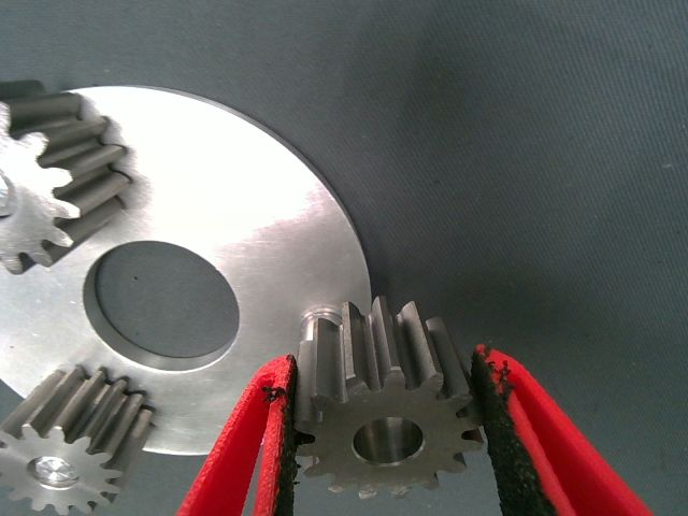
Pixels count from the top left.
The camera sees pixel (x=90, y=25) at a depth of 10cm.
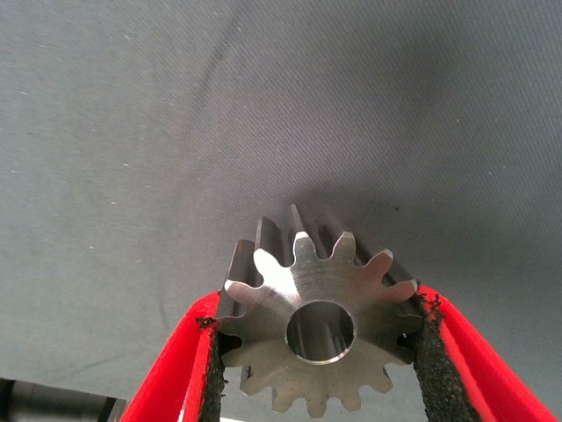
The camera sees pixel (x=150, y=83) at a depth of 12cm.
